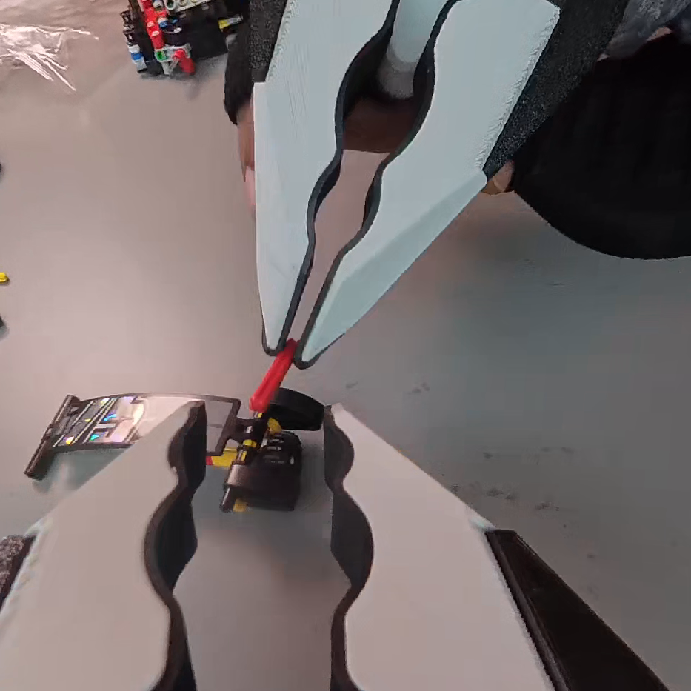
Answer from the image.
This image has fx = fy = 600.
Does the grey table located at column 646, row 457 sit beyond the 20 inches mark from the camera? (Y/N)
N.
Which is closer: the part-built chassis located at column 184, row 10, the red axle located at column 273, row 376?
Going with the red axle.
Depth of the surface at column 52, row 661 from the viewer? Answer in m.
The surface at column 52, row 661 sits about 0.063 meters away.
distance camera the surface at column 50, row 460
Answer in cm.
The surface at column 50, row 460 sits about 23.0 centimeters away.
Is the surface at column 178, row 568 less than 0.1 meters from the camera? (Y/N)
Y.
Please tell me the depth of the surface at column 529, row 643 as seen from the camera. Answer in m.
The depth is 0.073 meters.
